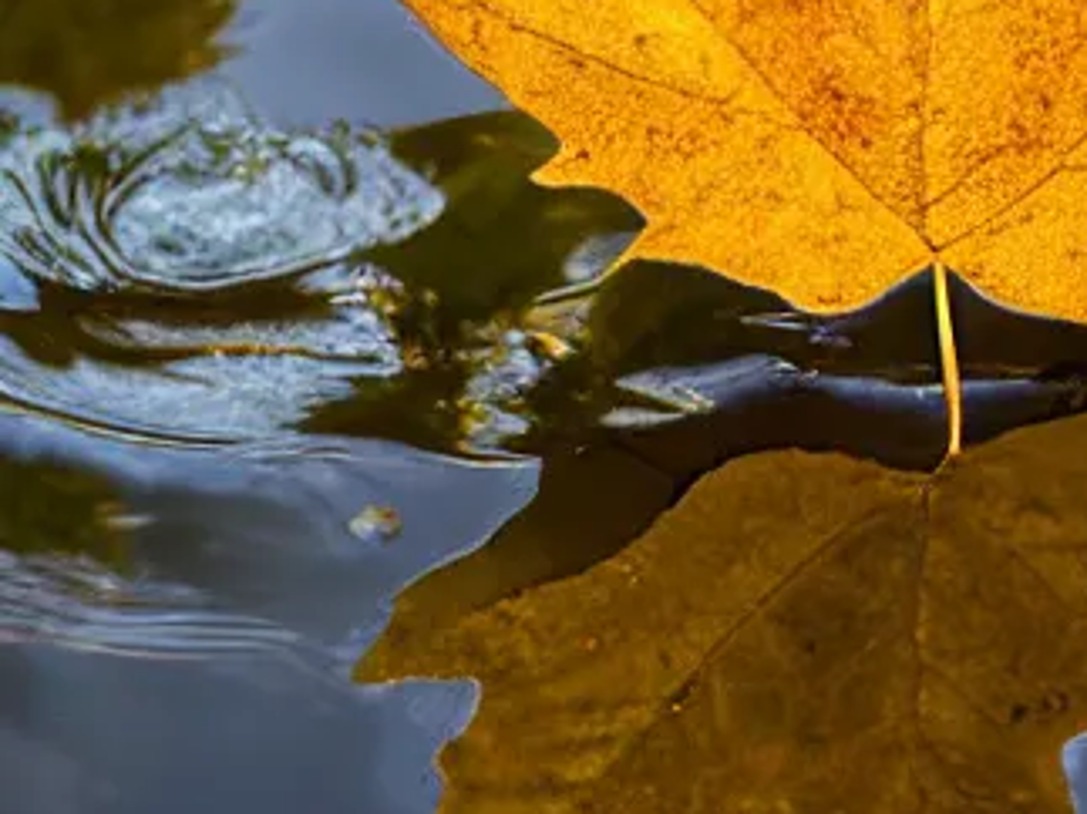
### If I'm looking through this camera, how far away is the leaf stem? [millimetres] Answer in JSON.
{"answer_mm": 401}

